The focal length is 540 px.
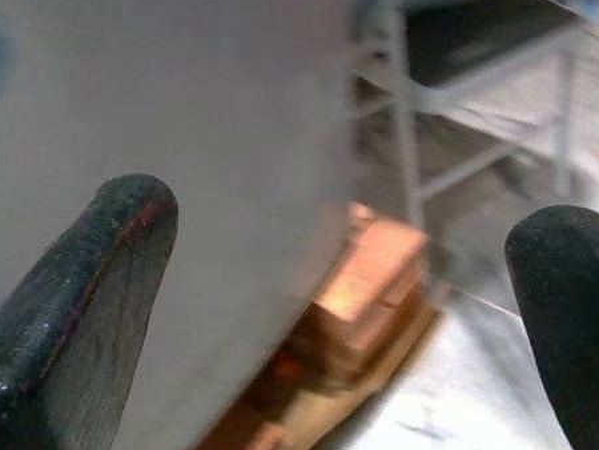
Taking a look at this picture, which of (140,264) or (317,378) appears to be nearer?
(140,264)

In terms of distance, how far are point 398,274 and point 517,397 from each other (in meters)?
0.27

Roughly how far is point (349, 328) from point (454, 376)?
0.777 ft

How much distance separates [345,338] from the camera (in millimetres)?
775

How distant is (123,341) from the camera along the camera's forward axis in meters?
0.08

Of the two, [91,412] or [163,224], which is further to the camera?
[163,224]

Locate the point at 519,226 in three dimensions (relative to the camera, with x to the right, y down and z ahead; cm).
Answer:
(4.1, 0.0, 9.9)

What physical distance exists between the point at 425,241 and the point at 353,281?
0.457 ft

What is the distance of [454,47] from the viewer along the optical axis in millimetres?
829

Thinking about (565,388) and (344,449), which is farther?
(344,449)

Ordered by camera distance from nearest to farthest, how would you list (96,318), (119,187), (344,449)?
(96,318)
(119,187)
(344,449)

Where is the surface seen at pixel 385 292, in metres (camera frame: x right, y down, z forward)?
(0.127, 0.099, 0.801)

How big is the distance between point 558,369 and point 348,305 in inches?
26.92

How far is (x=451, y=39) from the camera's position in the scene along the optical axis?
841 mm

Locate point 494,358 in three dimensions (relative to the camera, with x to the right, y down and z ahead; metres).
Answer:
(0.320, 0.219, 0.889)

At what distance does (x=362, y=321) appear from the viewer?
77.7cm

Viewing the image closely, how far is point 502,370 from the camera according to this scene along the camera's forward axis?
34.42 inches

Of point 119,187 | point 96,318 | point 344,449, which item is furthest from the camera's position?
point 344,449

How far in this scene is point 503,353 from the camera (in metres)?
0.89

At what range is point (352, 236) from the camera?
82.1cm

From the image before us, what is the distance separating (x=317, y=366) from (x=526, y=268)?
2.674 ft

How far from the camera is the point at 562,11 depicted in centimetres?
89.2

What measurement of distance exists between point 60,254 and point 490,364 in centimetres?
91.1
